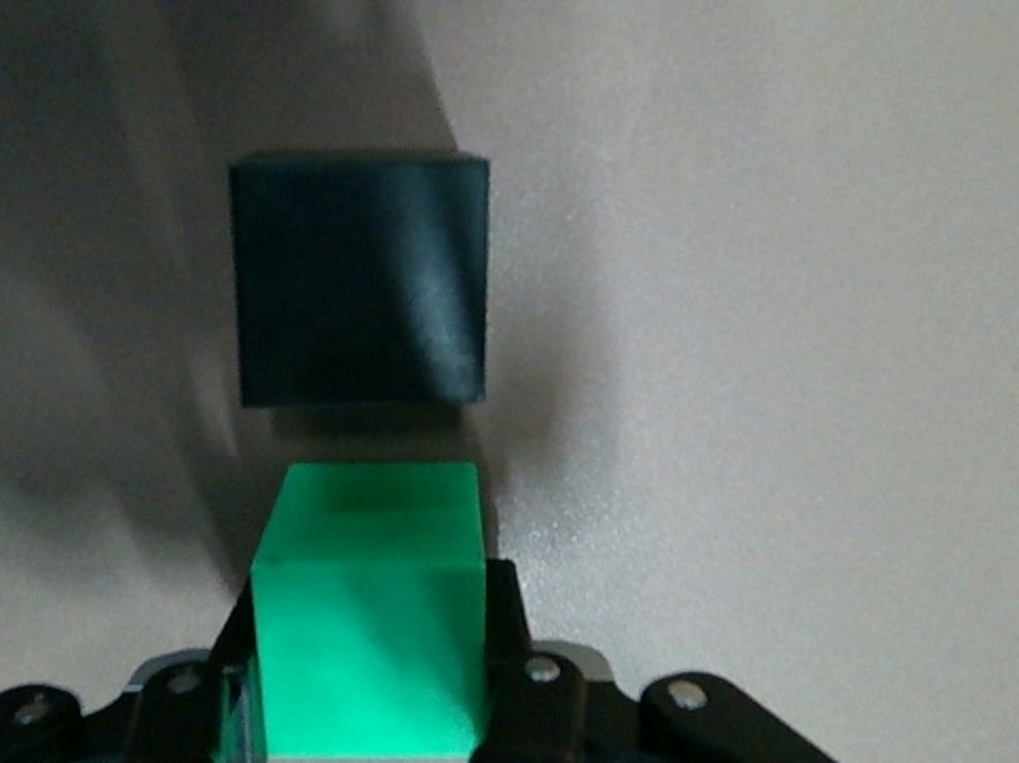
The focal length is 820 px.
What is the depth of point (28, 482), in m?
0.15
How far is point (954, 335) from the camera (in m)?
0.16
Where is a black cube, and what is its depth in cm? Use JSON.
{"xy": [358, 246], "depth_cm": 11.6}
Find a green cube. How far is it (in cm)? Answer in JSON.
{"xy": [373, 563], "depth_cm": 12.4}
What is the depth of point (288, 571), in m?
0.12
